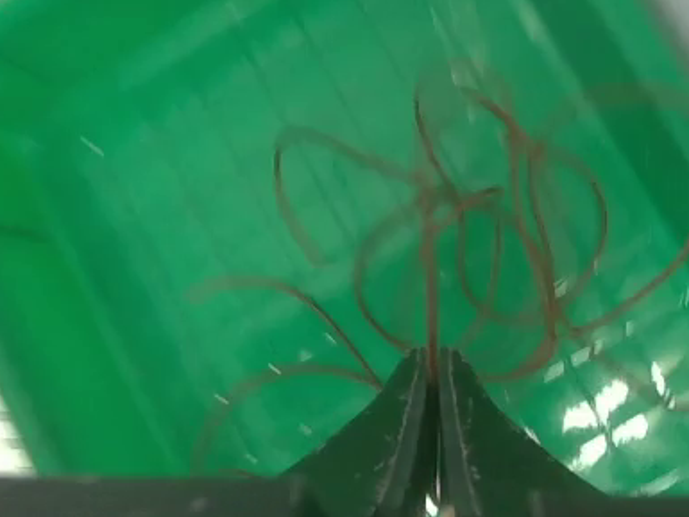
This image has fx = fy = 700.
Q1. From the spot at <187, 47>, how far is the spot at <319, 374>? I need it in inches. Round it.
A1. 6 in

Q2. Guess how far the spot at <133, 392> is from the lens. I need it in inches. Round it.
A2. 12 in

Q3. The spot at <319, 374> — depth? I need it in inches. Round it.
A3. 11 in

Q4. quick q: the spot at <203, 324> farther from cam than the spot at <661, 185>? Return a boolean.
A4. true

Q5. What distance separates the spot at <333, 424> from the camera? I need it in inches. Round it.
A5. 11 in

Q6. Say the depth of the spot at <187, 47>. I need it in inches. Round it.
A6. 12 in

Q7. Camera-to-spot at <673, 483> range? I need it in inches. Round it.
A7. 10 in

